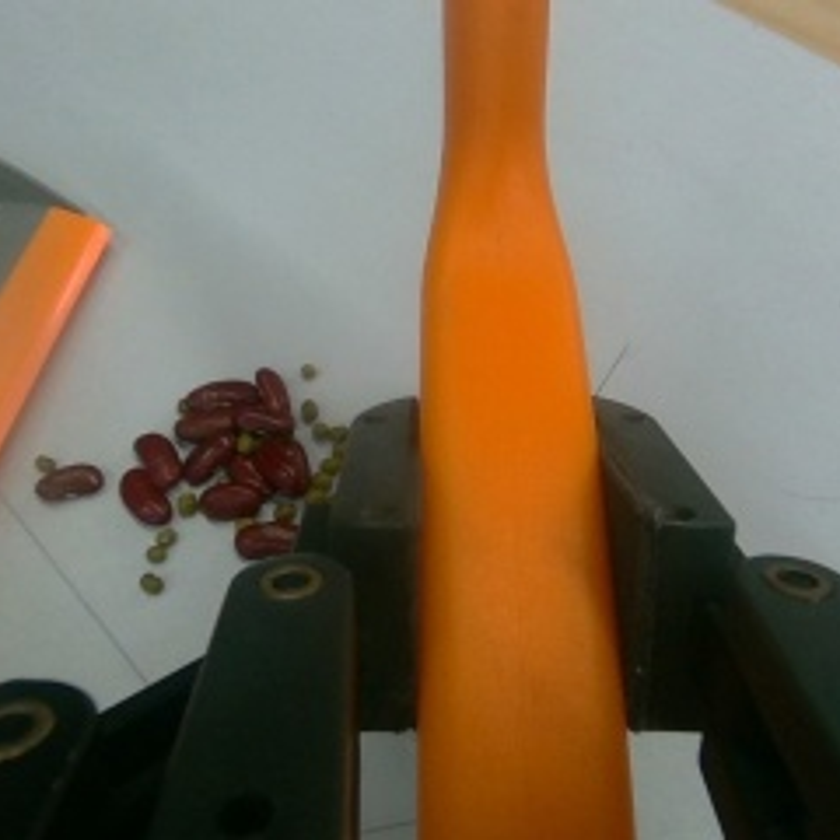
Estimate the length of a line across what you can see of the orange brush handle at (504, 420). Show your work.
Physical span ≈ 2.1 cm
Endpoints: (422, 423), (593, 417)
Apparent span = √((593 - 422)² + (423 - 417)²) = 171 px
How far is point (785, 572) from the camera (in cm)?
7.3
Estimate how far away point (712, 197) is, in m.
0.236
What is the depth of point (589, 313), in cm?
21.2
